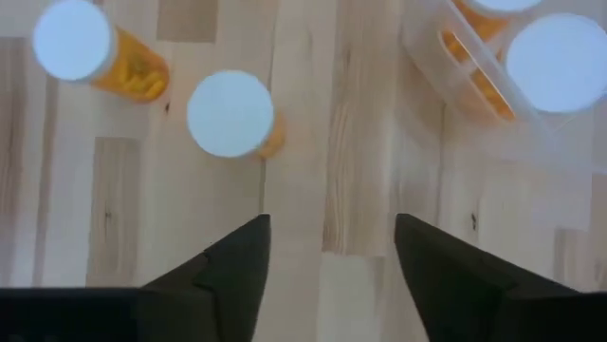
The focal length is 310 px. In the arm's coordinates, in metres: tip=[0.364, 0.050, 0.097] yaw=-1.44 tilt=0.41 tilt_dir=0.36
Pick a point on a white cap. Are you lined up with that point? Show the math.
White cap: pixel (230, 107)
Spot straight below the gripper: (335, 204)
Error right in the image ≈ -0.052 m
Error up in the image ≈ 0.053 m
Image right, in the arm's axes = (cos(yaw), sin(yaw)) = (cos(-1.44), sin(-1.44)) = (0.130, -0.991)
Image up, in the arm's axes = (-sin(yaw), cos(yaw)) = (0.991, 0.130)
Move = error right × image right + error up × image up = -0.052 × (0.130, -0.991) + 0.053 × (0.991, 0.130) = (0.046, 0.058) m
Target = tip + move = (0.364, 0.050) + (0.046, 0.058) = (0.410, 0.108) m
Distance to move = √(0.046² + 0.058²) = 0.074 m
Lined up (within 0.02 m)? 0.074 ≥ 0.02, so no
